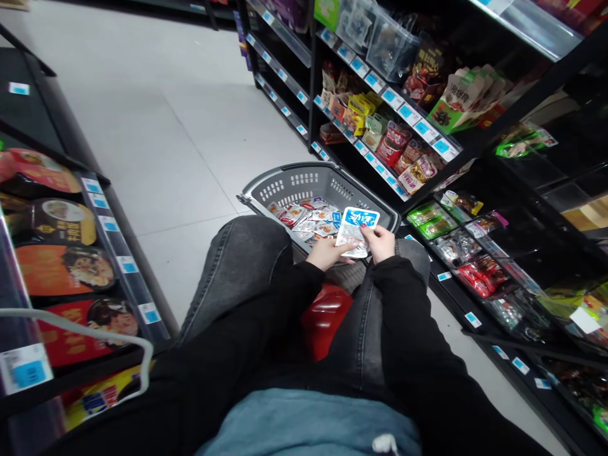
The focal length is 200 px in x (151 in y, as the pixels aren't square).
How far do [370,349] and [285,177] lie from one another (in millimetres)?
721

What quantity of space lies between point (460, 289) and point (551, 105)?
0.936 meters

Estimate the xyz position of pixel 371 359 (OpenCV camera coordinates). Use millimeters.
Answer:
(102, 274, 307)

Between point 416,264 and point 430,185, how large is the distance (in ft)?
1.274

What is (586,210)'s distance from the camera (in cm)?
26.3

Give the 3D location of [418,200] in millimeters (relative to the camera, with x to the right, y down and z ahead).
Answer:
(407, -137, 663)

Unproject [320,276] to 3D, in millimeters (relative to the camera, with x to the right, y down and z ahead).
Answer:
(29, 110, 363)

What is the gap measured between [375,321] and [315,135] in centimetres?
117.7

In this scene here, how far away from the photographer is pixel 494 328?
0.690 metres

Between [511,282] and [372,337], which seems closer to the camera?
[372,337]

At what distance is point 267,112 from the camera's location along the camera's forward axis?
4.608 feet

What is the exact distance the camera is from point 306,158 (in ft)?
4.262

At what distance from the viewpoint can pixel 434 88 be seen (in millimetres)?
424

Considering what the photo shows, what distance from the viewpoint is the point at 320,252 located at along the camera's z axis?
373mm

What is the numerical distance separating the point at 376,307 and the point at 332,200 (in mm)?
721

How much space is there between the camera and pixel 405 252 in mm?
385

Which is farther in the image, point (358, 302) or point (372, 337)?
point (358, 302)

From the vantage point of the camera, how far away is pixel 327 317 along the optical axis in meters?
0.465

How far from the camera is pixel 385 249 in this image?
0.347m

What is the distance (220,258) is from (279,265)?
89 mm
